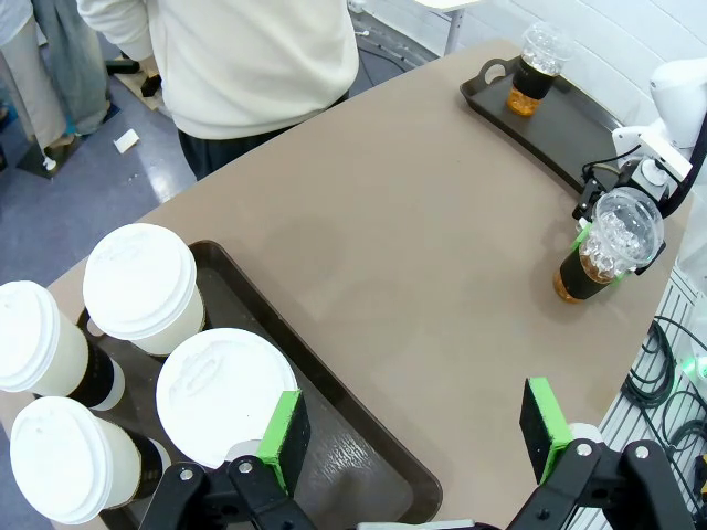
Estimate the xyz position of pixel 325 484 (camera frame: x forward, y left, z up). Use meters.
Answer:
(0.356, 0.028, -0.210)

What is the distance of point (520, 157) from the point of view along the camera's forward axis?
23.50 inches

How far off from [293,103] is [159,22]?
0.851 feet

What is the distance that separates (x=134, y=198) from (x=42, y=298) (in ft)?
4.942

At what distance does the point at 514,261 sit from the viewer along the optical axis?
0.503 meters

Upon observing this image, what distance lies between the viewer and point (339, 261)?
1.563 feet

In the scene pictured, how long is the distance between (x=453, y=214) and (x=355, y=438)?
1.033 ft

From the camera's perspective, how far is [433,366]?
428 mm

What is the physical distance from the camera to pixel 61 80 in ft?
4.369

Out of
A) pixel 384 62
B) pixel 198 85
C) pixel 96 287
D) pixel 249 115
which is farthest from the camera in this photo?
pixel 384 62

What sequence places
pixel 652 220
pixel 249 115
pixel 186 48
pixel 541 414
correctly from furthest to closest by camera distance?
pixel 249 115, pixel 186 48, pixel 652 220, pixel 541 414

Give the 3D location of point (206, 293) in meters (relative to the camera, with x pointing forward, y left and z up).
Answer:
(0.437, 0.168, -0.025)

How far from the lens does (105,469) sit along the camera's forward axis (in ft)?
0.649

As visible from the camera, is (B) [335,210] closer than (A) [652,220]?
No

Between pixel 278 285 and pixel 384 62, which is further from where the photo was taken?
pixel 384 62

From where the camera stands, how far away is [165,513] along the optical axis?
7.5cm

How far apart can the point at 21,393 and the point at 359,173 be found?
53.6 centimetres

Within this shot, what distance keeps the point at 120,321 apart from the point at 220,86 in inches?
17.06

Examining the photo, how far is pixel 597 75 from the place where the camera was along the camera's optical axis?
1.386 metres

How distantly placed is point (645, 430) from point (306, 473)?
605 millimetres

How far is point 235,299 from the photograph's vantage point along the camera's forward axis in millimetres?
437

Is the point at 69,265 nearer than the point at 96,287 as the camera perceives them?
No

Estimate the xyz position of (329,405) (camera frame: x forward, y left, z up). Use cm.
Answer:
(39.3, 2.4, -13.8)
